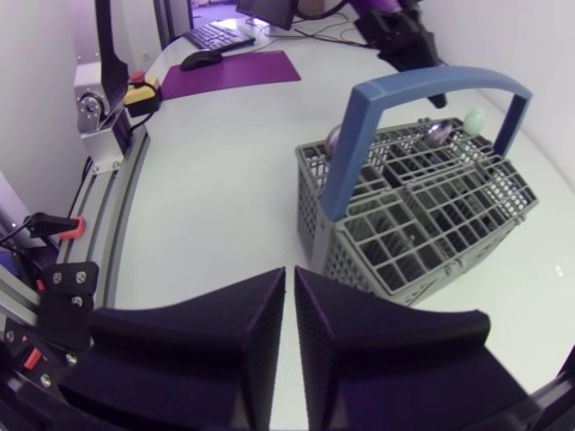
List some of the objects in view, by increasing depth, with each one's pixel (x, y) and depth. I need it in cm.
black computer mouse: [195, 60]; 65.0 cm
purple desk mat: [266, 67]; 65.5 cm
keyboard: [217, 38]; 82.6 cm

